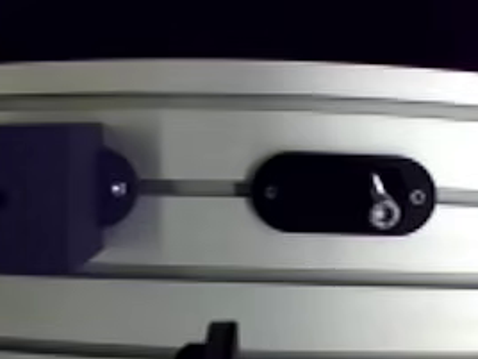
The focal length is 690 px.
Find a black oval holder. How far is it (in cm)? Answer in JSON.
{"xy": [320, 193], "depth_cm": 38.0}
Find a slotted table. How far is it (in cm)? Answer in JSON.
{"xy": [427, 318], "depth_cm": 40.6}
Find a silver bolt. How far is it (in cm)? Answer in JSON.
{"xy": [382, 204], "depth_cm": 37.8}
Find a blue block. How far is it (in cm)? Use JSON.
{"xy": [16, 195], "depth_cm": 31.9}
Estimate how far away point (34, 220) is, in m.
0.321
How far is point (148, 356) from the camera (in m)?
0.412
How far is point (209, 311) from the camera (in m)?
0.403
